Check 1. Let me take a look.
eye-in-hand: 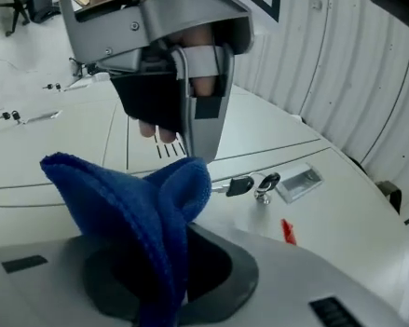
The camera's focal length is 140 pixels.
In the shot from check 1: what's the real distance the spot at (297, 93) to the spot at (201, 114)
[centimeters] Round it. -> approx. 165 centimeters
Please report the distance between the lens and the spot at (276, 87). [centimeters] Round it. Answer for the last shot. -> approx. 145 centimeters
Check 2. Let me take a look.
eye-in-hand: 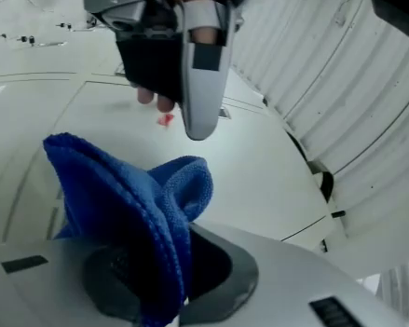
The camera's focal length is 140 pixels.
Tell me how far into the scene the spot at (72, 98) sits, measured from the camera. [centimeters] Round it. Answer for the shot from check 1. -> approx. 29 centimeters
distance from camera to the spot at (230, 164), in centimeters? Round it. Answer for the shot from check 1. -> approx. 19 centimeters
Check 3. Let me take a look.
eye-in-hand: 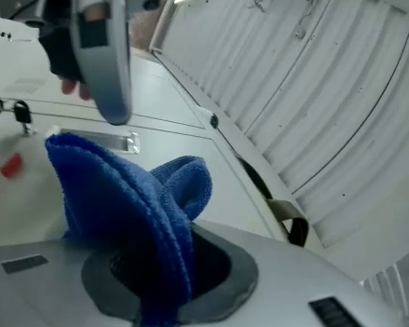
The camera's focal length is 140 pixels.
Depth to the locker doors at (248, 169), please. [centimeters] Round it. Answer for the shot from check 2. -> approx. 20 centimeters
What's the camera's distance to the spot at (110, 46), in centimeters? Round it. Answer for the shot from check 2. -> approx. 28 centimeters
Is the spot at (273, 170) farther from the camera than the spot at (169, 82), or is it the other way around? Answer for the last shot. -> the spot at (273, 170)
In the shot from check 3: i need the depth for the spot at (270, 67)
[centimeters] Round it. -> approx. 121 centimeters
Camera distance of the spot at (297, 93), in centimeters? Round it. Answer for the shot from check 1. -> approx. 127 centimeters
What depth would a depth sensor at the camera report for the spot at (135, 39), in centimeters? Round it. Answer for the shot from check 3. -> approx. 328 centimeters
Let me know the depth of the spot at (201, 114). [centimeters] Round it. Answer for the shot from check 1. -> approx. 10 centimeters
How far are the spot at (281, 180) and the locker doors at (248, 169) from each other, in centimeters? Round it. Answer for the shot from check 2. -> approx. 7 centimeters
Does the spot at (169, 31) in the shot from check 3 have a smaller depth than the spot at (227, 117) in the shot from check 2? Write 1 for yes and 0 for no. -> 0
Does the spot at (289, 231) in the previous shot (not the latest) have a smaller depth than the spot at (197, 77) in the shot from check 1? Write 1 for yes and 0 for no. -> 0
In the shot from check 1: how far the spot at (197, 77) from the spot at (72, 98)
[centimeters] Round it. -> approx. 48 centimeters
